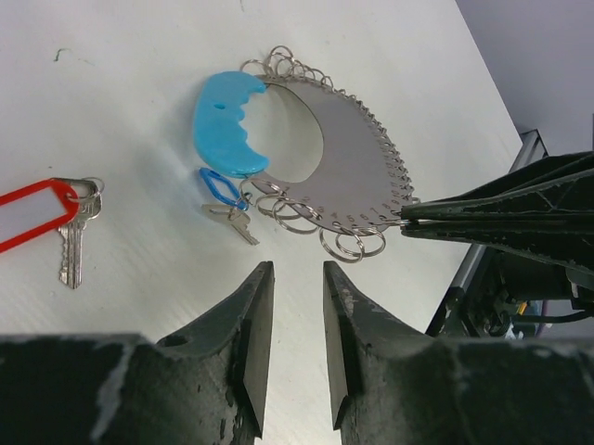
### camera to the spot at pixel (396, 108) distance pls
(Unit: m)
0.356 meters

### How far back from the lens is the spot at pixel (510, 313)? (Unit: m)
0.400 meters

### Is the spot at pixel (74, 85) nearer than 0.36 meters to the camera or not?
yes

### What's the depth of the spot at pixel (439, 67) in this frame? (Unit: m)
0.428 meters

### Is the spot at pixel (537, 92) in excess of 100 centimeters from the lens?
no

